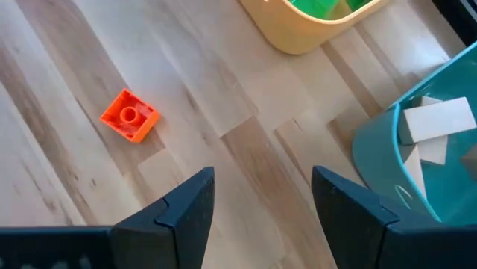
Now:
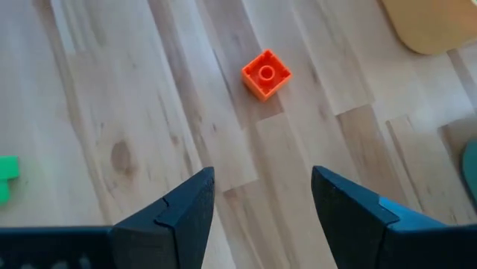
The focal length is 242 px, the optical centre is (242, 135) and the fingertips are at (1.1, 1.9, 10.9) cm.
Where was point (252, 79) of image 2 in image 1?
[113, 125]
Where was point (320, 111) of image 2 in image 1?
[204, 137]
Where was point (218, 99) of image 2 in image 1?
[93, 152]
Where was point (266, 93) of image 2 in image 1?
[132, 135]
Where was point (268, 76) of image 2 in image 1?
[132, 117]
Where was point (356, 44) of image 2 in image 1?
[229, 59]
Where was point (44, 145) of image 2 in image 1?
out of view
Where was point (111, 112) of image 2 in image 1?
out of view
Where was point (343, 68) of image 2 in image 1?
[221, 87]
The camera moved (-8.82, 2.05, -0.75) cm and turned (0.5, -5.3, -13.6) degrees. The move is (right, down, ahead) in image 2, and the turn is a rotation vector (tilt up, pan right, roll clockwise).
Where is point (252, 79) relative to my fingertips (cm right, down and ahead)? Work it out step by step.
Match in image 1: (113, 125)
Lens distortion: small
Without the rotation = (113, 125) rotated by (-0.5, 5.3, 13.6) degrees = (146, 101)
Shift in x = 146 - 252 = -106 px
Pixels from centre = 146 - 242 = -96 px
Depth = (focal length * move right - pixels from centre * move ahead) / shift = (242 * (-8.82) - (-96) * (-0.75)) / (-106) = (-2134.44 - 72) / (-106) = -2206.44 / (-106) = 20.8 cm
Right of the camera = (x - centre x) * depth / focal length = (252 - 242) * 20.8 / 242 = 0.9 cm
Down from the camera = (y - centre y) * depth / focal length = (79 - 135) * 20.8 / 242 = -4.8 cm
From the fingertips = (right, down, depth) - fingertips = (0.9, -4.8, 20.8) - (1.1, 1.9, 10.9) = (-0.2, -6.7, 9.9) cm
Would closing now pinch that exact spot? no
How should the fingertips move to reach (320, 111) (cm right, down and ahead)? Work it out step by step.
Match in image 1: (204, 137)
Lens distortion: small
Without the rotation = (204, 137) rotated by (-0.5, 5.3, 13.6) degrees = (227, 133)
Shift in x = 227 - 320 = -93 px
Pixels from centre = 227 - 242 = -15 px
Depth = (focal length * move right - pixels from centre * move ahead) / shift = (242 * (-8.82) - (-15) * (-0.75)) / (-93) = (-2134.44 - 11.25) / (-93) = -2145.69 / (-93) = 23.1 cm
Right of the camera = (x - centre x) * depth / focal length = (320 - 242) * 23.1 / 242 = 7.4 cm
Down from the camera = (y - centre y) * depth / focal length = (111 - 135) * 23.1 / 242 = -2.3 cm
From the fingertips = (right, down, depth) - fingertips = (7.4, -2.3, 23.1) - (1.1, 1.9, 10.9) = (6.3, -4.2, 12.2) cm
Would closing now pinch that exact spot? no
